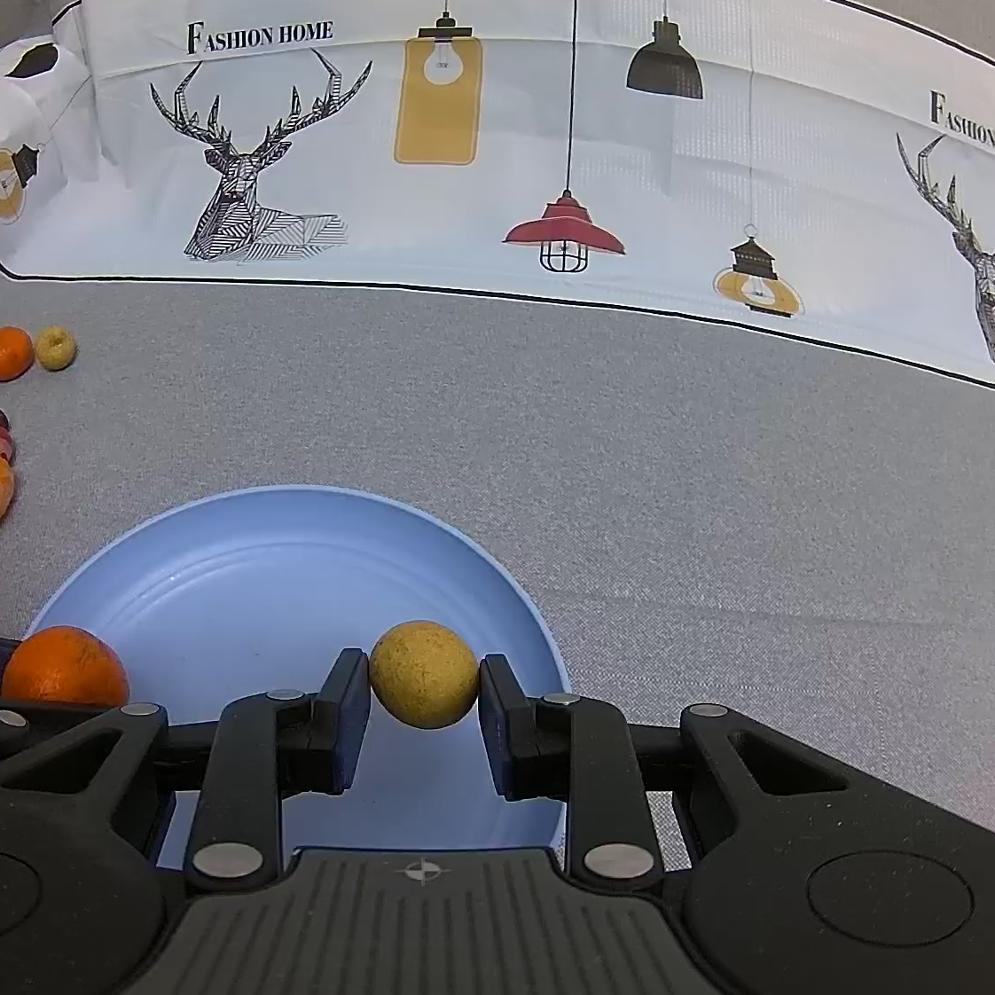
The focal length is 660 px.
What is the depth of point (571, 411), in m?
0.325
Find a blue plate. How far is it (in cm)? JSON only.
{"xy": [241, 592], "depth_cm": 25.3}
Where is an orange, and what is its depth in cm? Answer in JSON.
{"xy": [58, 664], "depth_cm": 15.3}
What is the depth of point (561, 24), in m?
0.384
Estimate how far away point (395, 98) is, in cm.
43.3
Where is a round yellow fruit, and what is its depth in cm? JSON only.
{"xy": [423, 672], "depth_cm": 13.5}
